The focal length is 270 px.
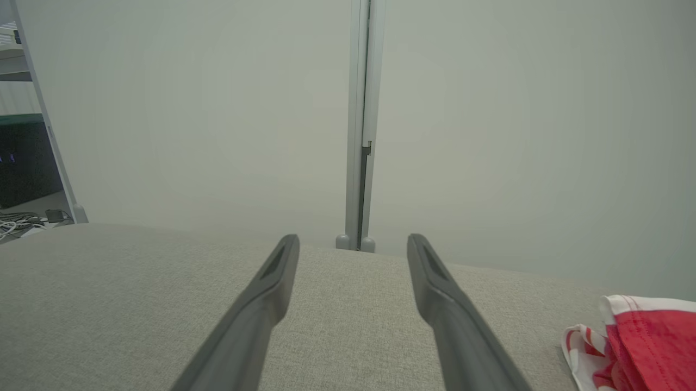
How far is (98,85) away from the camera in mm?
733

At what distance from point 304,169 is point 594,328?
2.076 feet

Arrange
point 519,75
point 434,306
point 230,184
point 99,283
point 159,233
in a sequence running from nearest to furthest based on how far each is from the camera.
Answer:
point 434,306 < point 99,283 < point 159,233 < point 519,75 < point 230,184

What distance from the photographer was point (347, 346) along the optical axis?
242 millimetres

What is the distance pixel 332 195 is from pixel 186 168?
442 millimetres

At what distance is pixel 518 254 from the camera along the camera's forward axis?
2.261 feet

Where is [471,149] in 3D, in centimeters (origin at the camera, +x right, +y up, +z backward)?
(28.4, 15.6, -61.9)

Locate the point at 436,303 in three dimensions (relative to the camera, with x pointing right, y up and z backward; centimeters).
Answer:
(2.6, -2.6, -7.9)

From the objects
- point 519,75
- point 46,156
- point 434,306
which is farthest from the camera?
point 46,156

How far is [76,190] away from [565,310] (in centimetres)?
135.7

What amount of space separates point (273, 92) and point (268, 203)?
299 mm

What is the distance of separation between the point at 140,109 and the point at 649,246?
1.362 m

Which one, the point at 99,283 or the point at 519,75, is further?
the point at 519,75

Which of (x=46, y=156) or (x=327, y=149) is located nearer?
(x=327, y=149)

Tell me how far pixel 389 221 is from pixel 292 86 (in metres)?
0.417

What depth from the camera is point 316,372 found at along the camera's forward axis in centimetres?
21.6

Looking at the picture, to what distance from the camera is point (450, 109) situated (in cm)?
59.7

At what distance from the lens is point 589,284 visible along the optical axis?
38.1 cm

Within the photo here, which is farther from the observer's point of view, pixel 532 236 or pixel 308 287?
pixel 532 236

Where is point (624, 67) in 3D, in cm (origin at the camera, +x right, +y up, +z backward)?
(54.5, 29.6, -50.1)

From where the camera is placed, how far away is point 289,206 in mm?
770

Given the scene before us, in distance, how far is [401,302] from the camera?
0.307 meters

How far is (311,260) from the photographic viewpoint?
1.279 feet
